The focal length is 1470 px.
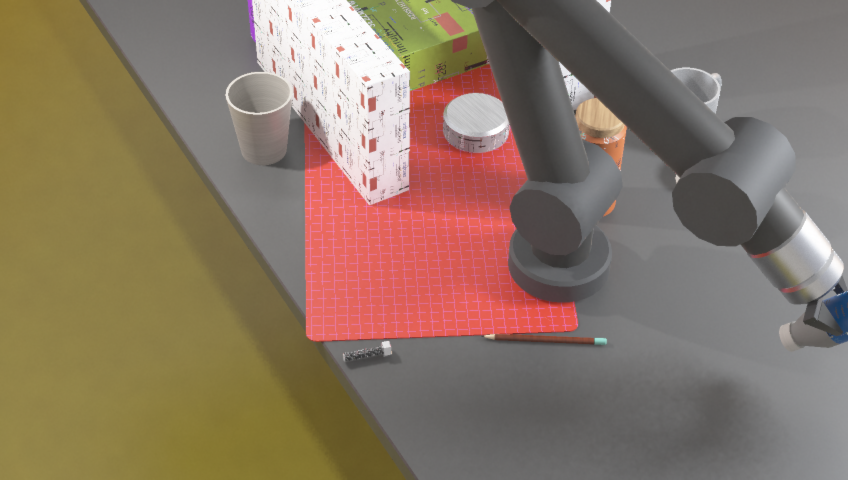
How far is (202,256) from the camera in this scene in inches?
110.90

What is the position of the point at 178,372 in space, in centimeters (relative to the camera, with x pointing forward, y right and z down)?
(261.5, -43.7, 23.6)

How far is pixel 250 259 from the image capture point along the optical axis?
2813 mm

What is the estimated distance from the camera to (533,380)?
1612 millimetres

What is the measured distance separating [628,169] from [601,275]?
0.222m

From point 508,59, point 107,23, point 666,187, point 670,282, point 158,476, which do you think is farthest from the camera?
point 158,476

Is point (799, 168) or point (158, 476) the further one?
point (158, 476)

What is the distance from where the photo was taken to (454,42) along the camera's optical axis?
193.6 centimetres

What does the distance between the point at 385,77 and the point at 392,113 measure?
0.180 ft

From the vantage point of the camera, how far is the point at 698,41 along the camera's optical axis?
2.040 m

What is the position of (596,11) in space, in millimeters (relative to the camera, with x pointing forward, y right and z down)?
(1455, 171, -226)

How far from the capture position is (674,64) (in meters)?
2.004

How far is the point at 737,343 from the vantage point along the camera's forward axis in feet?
5.423

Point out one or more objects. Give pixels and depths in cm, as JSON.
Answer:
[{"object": "cup", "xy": [266, 127], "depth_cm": 179.6}, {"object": "bolt", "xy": [369, 352], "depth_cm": 162.4}]

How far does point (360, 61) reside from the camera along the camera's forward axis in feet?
5.564

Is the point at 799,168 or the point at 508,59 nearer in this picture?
the point at 508,59

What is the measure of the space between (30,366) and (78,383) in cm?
9.9

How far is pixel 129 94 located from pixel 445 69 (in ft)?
4.481
